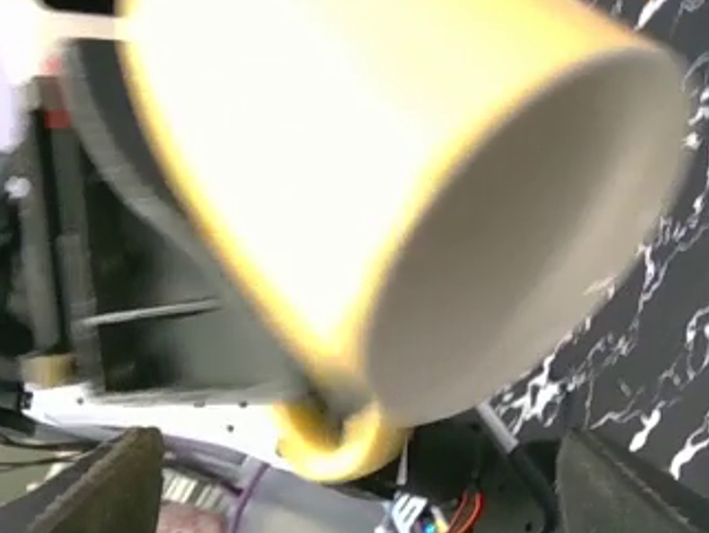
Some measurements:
Is the mug at (421, 150) less than 1 in from where the fingers end? No
